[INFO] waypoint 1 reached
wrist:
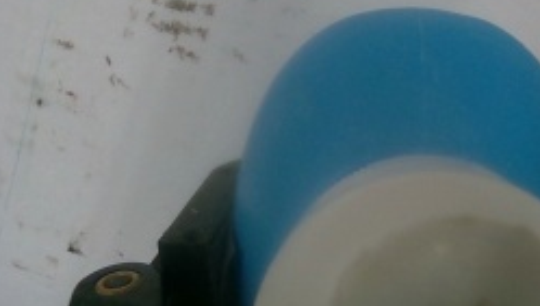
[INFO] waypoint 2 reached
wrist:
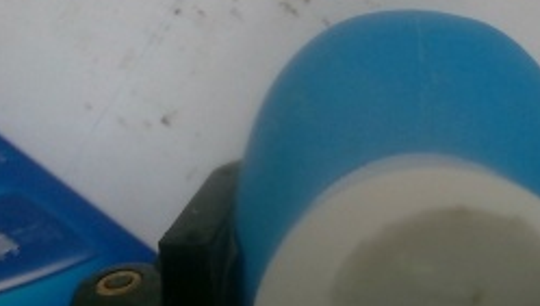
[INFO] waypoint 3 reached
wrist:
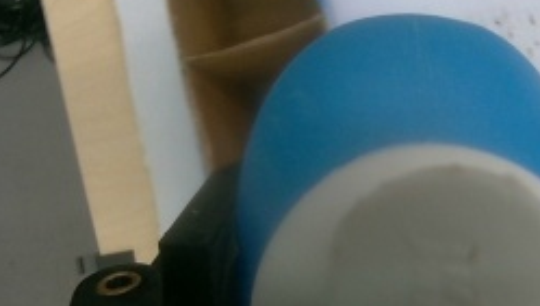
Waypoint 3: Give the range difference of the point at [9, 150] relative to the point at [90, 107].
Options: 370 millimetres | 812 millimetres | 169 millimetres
812 millimetres
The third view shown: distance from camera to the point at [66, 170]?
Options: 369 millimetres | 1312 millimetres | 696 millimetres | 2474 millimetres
1312 millimetres
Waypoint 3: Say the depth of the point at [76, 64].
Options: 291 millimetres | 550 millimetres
550 millimetres
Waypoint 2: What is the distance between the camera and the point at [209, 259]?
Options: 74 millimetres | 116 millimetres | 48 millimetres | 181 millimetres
74 millimetres
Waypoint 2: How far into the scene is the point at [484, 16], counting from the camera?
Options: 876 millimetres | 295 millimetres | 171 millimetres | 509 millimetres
295 millimetres
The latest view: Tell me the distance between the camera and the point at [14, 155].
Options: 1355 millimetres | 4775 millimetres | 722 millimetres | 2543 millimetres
1355 millimetres
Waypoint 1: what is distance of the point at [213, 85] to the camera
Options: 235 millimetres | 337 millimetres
235 millimetres
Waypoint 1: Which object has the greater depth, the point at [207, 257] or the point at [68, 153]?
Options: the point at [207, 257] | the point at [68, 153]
the point at [68, 153]
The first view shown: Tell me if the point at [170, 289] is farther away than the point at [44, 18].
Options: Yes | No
No
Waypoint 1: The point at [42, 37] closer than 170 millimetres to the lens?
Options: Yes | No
No
